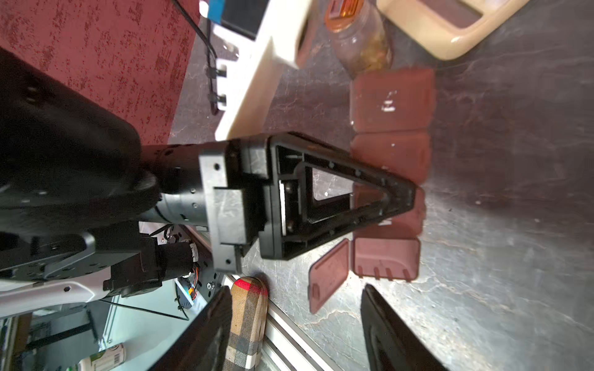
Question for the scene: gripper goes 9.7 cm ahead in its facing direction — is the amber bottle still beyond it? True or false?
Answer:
True.
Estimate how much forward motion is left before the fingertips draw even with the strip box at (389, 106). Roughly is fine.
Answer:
5 cm.
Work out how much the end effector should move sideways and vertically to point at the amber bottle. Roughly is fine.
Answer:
7 cm to the right / 11 cm up.
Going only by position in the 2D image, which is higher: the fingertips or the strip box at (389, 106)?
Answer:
The strip box at (389, 106).
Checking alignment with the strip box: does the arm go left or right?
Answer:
Right.
